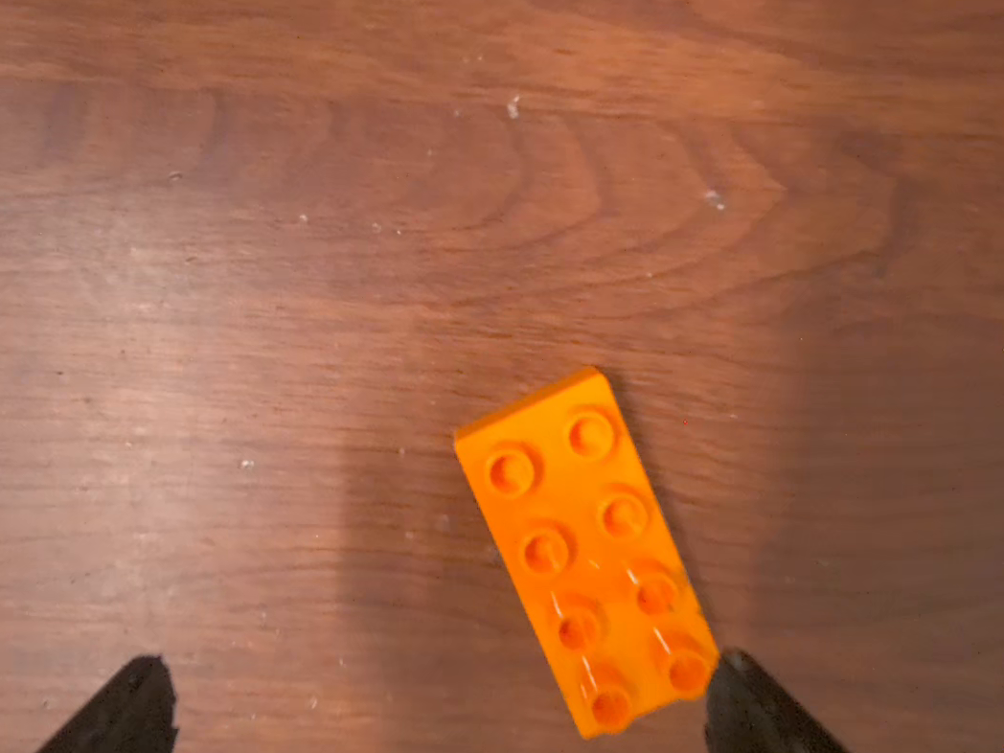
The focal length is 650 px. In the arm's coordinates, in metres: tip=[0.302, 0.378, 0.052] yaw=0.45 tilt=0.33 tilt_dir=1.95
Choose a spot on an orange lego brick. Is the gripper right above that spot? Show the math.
Orange lego brick: pixel (553, 467)
Spot straight below the gripper: (441, 550)
Error right in the image ≈ 0.021 m
Error up in the image ≈ 0.021 m
Image right, in the arm's axes = (cos(yaw), sin(yaw)) = (cos(0.45), sin(0.45)) = (0.900, 0.435)
Image up, in the arm's axes = (-sin(yaw), cos(yaw)) = (-0.435, 0.900)
Move = error right × image right + error up × image up = 0.021 × (0.900, 0.435) + 0.021 × (-0.435, 0.900) = (0.010, 0.028) m
Goal = tip + move = (0.302, 0.378) + (0.010, 0.028) = (0.312, 0.406) m
Length of the move = √(0.010² + 0.028²) = 0.030 m
Lined up (within 0.02 m)? 0.030 ≥ 0.02, so no
